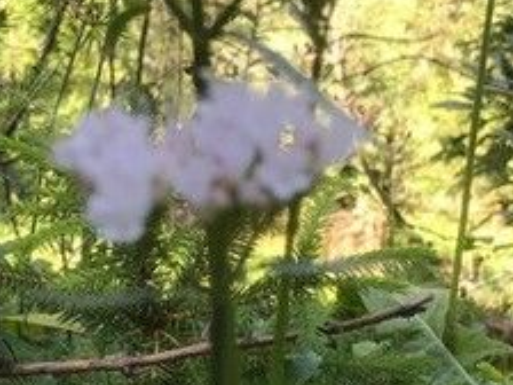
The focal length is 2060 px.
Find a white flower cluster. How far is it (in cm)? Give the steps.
Location: (207, 154)
Edges: (65, 170), (360, 129)
Size in the image = sqrt((360 - 65)^2 + (170 - 129)^2) = 298 px
True size ≈ 5.9 cm
Depth = focal length * true size / size in the image = 2060 * 5.9 / 298 = 40.8 cm
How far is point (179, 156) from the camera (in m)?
0.411
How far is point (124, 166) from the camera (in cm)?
40.8
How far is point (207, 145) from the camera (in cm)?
41.0
